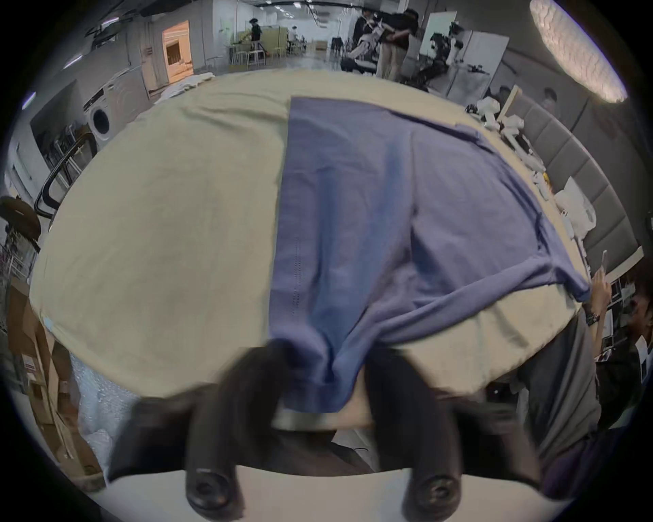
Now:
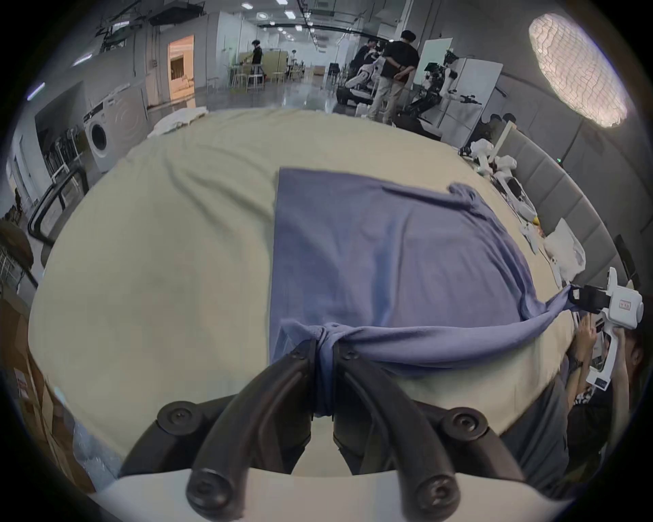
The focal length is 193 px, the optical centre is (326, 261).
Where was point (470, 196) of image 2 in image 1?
[476, 133]
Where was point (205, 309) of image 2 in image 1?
[217, 181]
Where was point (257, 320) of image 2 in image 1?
[271, 182]
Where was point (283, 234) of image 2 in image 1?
[297, 130]
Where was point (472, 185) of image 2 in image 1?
[479, 130]
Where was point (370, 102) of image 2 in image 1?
[375, 70]
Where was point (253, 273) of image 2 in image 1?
[268, 153]
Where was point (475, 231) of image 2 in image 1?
[483, 158]
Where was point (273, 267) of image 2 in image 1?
[288, 148]
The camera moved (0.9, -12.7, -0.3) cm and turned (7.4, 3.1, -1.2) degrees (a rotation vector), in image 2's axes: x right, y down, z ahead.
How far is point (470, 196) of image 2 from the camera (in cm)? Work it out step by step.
In image 1: (476, 133)
Lens distortion: too large to triangulate
Estimated depth ≈ 44.4 cm
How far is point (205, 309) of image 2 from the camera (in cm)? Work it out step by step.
In image 1: (217, 181)
Lens distortion: too large to triangulate
Estimated depth ≈ 19.5 cm
